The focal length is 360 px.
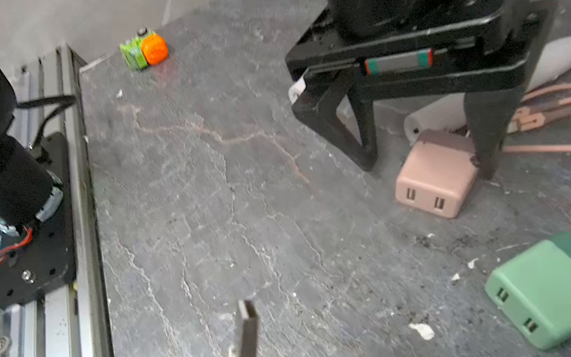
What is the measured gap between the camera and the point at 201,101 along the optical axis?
0.390 m

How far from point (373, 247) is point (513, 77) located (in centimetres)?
12.0

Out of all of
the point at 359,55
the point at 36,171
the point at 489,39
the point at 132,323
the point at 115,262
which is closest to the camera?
the point at 489,39

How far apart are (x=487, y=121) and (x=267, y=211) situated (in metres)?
0.152

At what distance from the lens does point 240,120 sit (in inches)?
14.07

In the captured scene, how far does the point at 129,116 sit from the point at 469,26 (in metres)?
0.347

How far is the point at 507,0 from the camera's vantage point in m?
0.160

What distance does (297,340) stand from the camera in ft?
0.709

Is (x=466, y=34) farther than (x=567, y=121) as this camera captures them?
No

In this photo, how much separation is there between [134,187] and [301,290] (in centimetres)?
19.0

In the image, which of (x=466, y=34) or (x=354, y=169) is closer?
(x=466, y=34)

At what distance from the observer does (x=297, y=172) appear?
0.303 m

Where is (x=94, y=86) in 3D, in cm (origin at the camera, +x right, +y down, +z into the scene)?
(-24.7, -10.8, 45.8)

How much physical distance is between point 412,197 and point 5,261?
1.122 feet

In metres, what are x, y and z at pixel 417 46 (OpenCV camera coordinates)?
(0.054, -0.050, 0.170)

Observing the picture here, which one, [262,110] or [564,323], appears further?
[262,110]

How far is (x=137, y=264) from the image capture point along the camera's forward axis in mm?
274

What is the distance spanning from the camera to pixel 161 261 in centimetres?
27.2

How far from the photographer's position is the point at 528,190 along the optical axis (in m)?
0.255

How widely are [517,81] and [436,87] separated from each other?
0.030 metres

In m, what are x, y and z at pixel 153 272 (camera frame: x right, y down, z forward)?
(-0.104, 0.069, 0.267)

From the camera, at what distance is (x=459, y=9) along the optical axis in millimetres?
168

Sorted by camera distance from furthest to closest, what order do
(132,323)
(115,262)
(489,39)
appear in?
(115,262)
(132,323)
(489,39)
